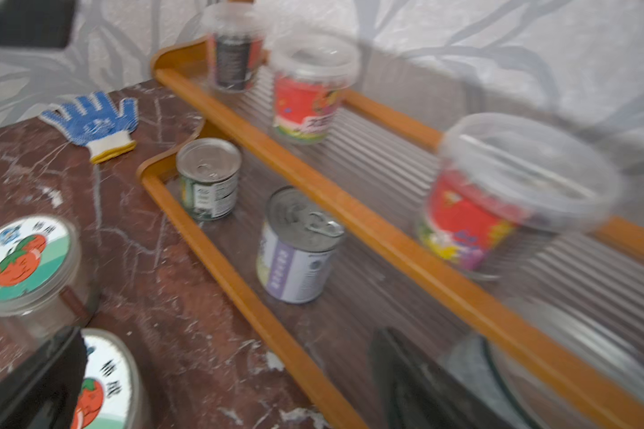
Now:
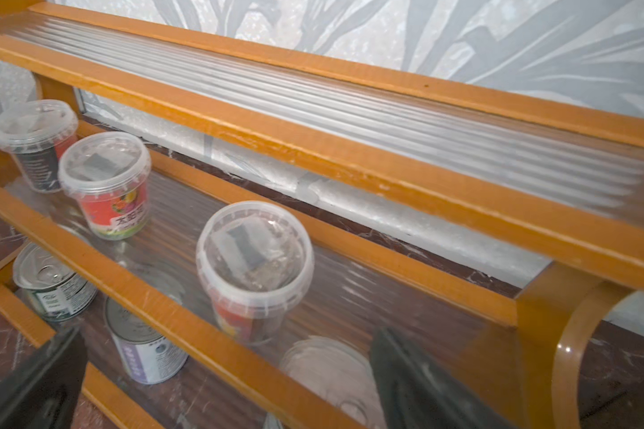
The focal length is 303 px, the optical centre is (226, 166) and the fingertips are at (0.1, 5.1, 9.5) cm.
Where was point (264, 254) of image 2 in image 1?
[539, 171]
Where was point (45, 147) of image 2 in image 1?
[245, 41]
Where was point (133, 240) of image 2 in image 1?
[307, 151]
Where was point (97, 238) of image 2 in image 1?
[278, 138]
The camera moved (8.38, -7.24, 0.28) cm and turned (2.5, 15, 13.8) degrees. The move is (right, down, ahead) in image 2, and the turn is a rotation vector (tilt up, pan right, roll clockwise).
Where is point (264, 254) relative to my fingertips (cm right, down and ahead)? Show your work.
In image 1: (539, 171)
Lens distortion: small
With the camera's turn undone = (539, 171) rotated by (-2.5, -15, -13.8) degrees = (403, 130)
Shift in x = 403 − 264 = 139 px
Pixels from centre = 403 − 226 = 177 px
Depth = (focal length × move right − pixels from centre × move ahead) ÷ shift = (303 × 8.38 − 177 × 0.28) ÷ 139 = (2539.14 − 49.56) ÷ 139 = 2489.58 ÷ 139 = 17.9 cm
Right of the camera ≈ 2.3 cm
Down from the camera ≈ 4.9 cm
Offset = (right, down, depth) − fingertips = (2.3, 4.9, 17.9) − (0.1, 5.1, 9.5) = (2.2, -0.2, 8.4) cm
Between the fingers? no
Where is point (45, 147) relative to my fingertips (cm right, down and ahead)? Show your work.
In image 1: (245, 41)
Lens distortion: small
With the camera's turn undone = (245, 41) rotated by (-2.5, -15, -13.8) degrees = (136, 61)
Shift in x = 136 − 45 = 91 px
Pixels from centre = 136 − 226 = -90 px
Depth = (focal length × move right − pixels from centre × move ahead) ÷ shift = (303 × 8.38 − (-90) × 0.28) ÷ 91 = (2539.14 − (-25.2)) ÷ 91 = 2564.34 ÷ 91 = 28.2 cm
Right of the camera = (x − centre x) × depth ÷ focal length = (45 − 226) × 28.2 ÷ 303 = -16.8 cm
Down from the camera = (y − centre y) × depth ÷ focal length = (147 − 166) × 28.2 ÷ 303 = -1.8 cm
Offset = (right, down, depth) − fingertips = (-16.8, -1.8, 28.2) − (0.1, 5.1, 9.5) = (-16.9, -6.9, 18.7) cm
Between the fingers? no
